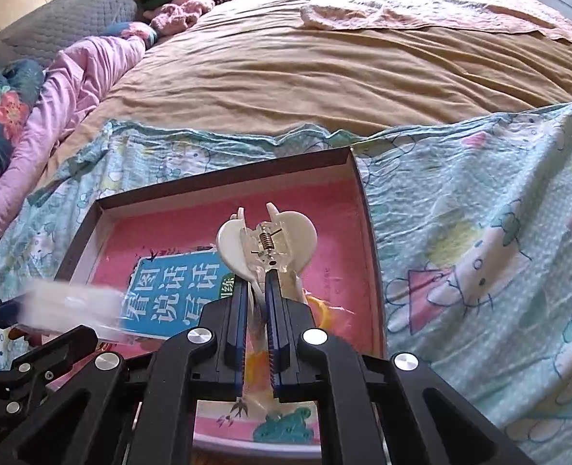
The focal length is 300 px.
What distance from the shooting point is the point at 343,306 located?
20.1 cm

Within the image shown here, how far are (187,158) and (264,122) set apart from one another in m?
0.116

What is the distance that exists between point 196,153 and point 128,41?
985 millimetres

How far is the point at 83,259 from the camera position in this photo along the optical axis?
28.2cm

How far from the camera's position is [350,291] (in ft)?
0.678

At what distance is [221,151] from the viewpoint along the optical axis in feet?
1.188

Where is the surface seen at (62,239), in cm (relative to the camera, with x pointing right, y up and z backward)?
(-33.8, -1.9, -35.9)

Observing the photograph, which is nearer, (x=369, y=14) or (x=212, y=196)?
(x=212, y=196)

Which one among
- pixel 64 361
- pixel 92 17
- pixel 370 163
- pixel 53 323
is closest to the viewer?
pixel 64 361

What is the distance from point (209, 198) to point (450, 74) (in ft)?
1.207

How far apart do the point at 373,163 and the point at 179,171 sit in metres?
0.240

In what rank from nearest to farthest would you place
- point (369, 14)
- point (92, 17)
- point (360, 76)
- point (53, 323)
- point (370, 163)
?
point (53, 323) → point (370, 163) → point (360, 76) → point (369, 14) → point (92, 17)

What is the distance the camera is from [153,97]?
0.593 m

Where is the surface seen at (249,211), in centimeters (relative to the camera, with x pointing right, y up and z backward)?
(-3.4, 2.0, -27.8)

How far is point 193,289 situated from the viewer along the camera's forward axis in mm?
239

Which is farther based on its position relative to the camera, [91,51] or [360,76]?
[91,51]

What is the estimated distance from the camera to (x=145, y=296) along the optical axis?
0.246 metres

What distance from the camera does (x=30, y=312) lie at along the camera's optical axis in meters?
0.148

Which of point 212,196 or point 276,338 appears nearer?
point 276,338

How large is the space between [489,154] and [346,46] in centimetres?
36.7

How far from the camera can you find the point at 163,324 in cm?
22.6

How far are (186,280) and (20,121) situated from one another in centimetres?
66.3

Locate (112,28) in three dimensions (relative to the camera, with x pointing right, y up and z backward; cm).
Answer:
(-73.4, 87.6, -89.0)
